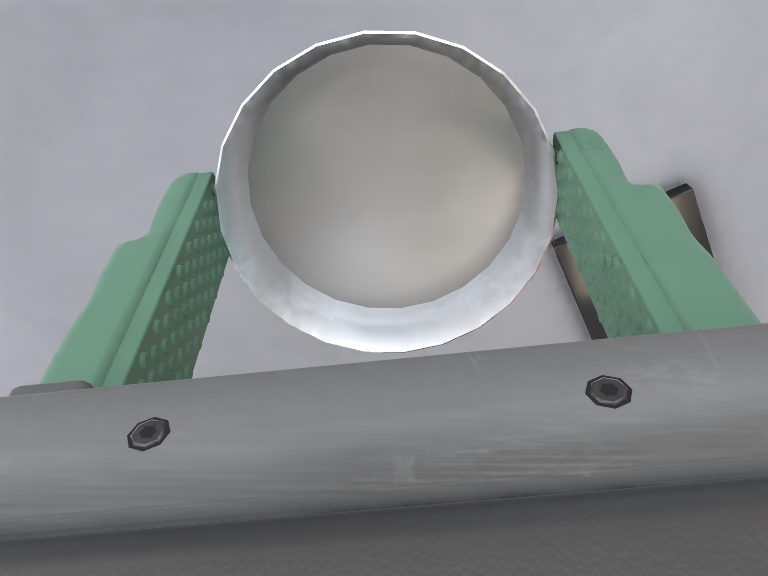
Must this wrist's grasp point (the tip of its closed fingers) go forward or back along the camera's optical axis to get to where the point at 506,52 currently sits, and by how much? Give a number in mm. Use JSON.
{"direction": "forward", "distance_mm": 107}

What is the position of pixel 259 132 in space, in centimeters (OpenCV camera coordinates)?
(-3.0, -3.8, 16.1)

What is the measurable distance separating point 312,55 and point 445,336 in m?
0.076

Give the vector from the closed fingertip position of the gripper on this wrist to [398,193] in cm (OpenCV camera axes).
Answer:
(0.3, 0.0, 0.7)

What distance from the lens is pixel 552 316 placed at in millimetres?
328

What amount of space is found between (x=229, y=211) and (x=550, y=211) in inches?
3.00

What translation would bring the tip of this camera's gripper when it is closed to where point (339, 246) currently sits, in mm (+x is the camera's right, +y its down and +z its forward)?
(-12, 13, 14)

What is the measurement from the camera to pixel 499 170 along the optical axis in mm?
166

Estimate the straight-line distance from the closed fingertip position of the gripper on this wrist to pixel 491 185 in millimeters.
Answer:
27

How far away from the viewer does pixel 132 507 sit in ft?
0.217

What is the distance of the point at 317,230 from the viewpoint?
174 millimetres

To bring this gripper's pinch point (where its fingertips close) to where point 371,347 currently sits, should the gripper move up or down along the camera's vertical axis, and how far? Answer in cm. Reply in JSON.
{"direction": "down", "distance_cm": 4.0}

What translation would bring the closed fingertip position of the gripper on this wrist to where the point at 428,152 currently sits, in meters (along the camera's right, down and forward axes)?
(0.011, -0.009, 0.001)

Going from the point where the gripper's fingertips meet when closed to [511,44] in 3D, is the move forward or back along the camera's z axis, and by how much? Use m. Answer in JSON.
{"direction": "forward", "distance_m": 0.106}

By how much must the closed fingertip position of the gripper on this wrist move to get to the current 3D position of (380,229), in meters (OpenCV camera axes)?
(-0.001, 0.009, 0.011)

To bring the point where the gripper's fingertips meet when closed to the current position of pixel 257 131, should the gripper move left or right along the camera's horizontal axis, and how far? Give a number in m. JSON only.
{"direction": "left", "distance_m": 0.031}

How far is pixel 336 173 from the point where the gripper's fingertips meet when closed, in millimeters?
14

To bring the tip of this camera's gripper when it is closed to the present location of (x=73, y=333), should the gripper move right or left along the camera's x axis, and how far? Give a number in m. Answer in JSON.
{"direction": "left", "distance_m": 0.053}

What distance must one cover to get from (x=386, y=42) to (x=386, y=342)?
7.4 centimetres

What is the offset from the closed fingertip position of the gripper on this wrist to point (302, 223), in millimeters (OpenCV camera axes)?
(-22, 8, 11)
